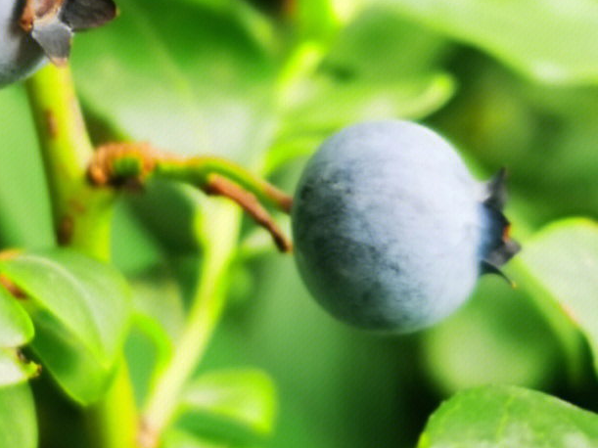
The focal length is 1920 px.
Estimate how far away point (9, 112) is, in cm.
17.5
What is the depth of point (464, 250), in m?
0.108
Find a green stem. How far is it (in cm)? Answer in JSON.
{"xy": [196, 321], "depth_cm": 12.7}
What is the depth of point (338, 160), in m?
0.107
